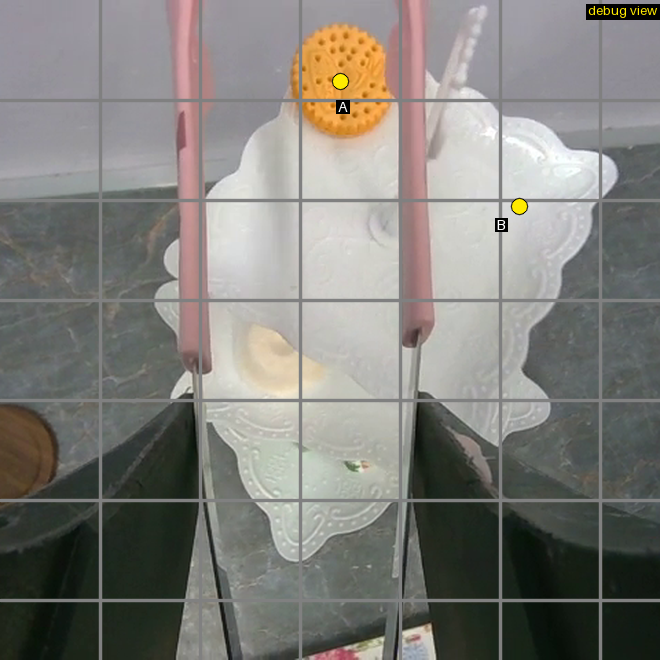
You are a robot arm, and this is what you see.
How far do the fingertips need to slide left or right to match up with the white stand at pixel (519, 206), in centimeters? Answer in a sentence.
Measured left/right from the fingertips, the white stand at pixel (519, 206) sits 9.2 centimeters right.
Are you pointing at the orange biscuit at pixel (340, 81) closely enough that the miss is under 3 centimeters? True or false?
True.
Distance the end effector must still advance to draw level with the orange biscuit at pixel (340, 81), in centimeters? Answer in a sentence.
The forward offset of the orange biscuit at pixel (340, 81) from the gripper's fingertips along the gripper's pointing direction is 17.4 centimeters.
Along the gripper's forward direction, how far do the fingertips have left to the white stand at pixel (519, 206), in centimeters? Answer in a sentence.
Looking down the gripper's axis, the fingertips are behind the white stand at pixel (519, 206) by 12.5 centimeters.
